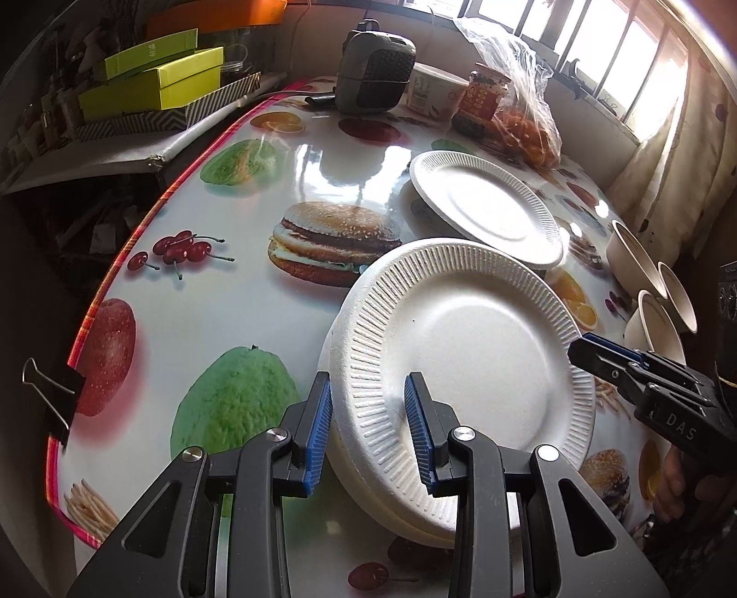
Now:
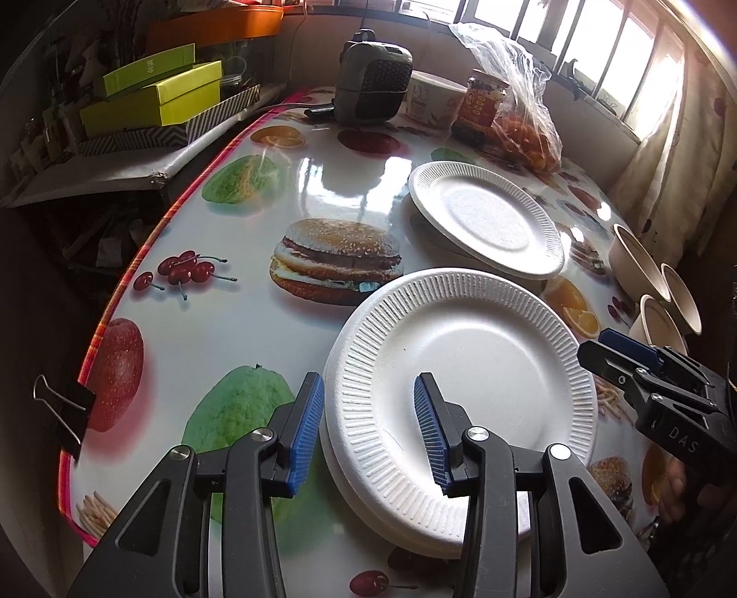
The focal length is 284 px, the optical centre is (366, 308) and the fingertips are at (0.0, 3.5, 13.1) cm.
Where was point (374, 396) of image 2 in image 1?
[383, 371]
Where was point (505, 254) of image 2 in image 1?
[505, 242]
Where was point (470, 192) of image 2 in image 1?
[471, 181]
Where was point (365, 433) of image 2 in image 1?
[375, 414]
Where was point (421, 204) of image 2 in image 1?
[422, 190]
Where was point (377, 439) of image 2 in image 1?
[387, 421]
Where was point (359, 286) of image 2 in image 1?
[359, 269]
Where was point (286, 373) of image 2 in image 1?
[283, 354]
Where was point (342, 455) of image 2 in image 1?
[350, 440]
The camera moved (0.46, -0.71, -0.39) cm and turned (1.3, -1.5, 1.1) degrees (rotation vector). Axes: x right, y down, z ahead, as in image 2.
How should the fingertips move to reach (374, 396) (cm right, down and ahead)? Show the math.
Same point in image 1: (383, 371)
Lens distortion: too large to triangulate
Depth by eye ≈ 14.4 cm
Right of the camera = (x - centre x) · depth / focal length = (374 - 366) · 14.4 / 284 = 0.4 cm
Down from the camera = (y - centre y) · depth / focal length = (396 - 308) · 14.4 / 284 = 4.5 cm
From the fingertips = (right, down, depth) - fingertips = (0.4, 4.5, 14.4) - (0.0, 3.5, 13.1) = (0.4, 1.0, 1.3) cm
Would closing now pinch that exact spot? maybe
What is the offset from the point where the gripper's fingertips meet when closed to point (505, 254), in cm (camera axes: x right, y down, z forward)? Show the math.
Same point in image 1: (505, 242)
Lens distortion: too large to triangulate
Depth by eye ≈ 22.9 cm
Right of the camera ≈ 12.4 cm
Down from the camera ≈ -4.9 cm
From the fingertips = (right, down, depth) - fingertips = (12.4, -4.9, 22.9) - (0.0, 3.5, 13.1) = (12.4, -8.4, 9.8) cm
Would closing now pinch that exact spot? no
